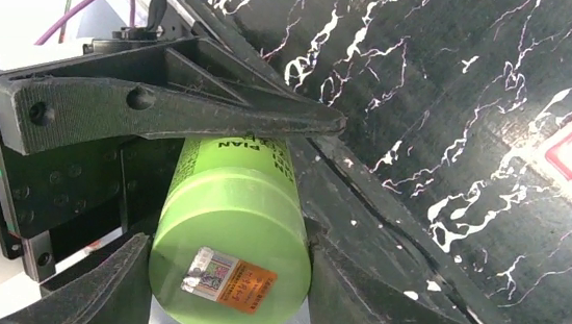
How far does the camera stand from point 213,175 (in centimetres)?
14.1

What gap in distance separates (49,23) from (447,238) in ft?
2.368

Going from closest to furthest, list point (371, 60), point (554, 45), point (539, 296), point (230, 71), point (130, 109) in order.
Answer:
point (130, 109) < point (230, 71) < point (554, 45) < point (539, 296) < point (371, 60)

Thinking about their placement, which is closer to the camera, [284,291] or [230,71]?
[284,291]

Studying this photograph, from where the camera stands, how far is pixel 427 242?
1.427 feet

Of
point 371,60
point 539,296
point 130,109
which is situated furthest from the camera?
point 371,60

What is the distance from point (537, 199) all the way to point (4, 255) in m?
0.369

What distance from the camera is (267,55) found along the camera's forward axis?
1.666 feet

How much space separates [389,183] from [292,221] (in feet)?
1.077

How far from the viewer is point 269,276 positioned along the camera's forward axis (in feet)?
0.433

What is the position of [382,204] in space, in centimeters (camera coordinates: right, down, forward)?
(9.4, 4.3, 45.8)

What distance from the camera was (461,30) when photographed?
1.260 feet

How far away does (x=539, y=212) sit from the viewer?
37.3 cm

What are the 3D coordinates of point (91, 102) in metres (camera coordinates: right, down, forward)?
(-0.065, -0.020, 0.145)

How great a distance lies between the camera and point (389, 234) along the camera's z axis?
0.461 metres

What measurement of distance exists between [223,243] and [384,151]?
33.7cm

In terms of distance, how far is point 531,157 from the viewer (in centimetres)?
36.9

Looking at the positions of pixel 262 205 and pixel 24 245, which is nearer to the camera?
pixel 262 205

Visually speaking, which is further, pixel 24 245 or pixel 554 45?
pixel 554 45

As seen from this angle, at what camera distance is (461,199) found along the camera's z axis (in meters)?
0.408

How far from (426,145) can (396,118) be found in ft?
0.121

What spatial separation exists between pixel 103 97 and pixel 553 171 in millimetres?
337

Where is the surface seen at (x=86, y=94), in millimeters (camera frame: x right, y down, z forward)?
(-66, -22, 143)
